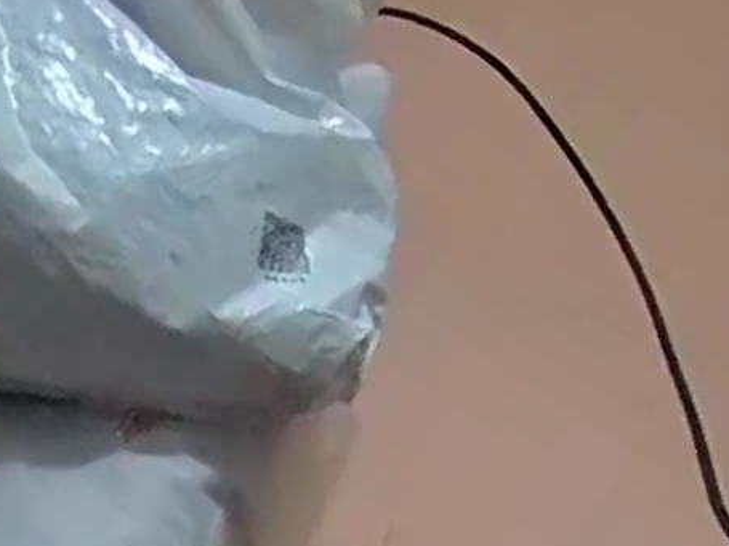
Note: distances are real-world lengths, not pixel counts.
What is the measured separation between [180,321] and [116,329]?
26 millimetres

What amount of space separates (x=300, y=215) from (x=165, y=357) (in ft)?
0.301

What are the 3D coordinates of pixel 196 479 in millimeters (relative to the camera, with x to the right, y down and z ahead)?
(-68, 83, 443)

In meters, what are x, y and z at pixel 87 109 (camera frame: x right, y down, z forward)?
(-0.119, -0.070, 0.452)

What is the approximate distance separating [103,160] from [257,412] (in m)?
0.125

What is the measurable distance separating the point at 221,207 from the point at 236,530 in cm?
13.7

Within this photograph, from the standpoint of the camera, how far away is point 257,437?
0.475m

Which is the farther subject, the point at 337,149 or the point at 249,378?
the point at 337,149

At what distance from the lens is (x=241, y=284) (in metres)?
0.455

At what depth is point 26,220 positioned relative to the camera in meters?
0.419

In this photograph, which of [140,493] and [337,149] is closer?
[140,493]

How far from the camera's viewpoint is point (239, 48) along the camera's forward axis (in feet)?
1.688

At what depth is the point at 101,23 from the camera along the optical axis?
0.483m

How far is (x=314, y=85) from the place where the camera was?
1.790 ft

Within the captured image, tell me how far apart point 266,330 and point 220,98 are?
0.110 meters

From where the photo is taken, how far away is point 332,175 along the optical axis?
504 mm

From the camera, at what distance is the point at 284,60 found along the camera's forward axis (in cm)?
53.0

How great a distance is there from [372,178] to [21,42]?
0.177 m

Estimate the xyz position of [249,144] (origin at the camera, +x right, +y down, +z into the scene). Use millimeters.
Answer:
(-52, -57, 473)

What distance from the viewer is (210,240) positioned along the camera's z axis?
0.454 metres
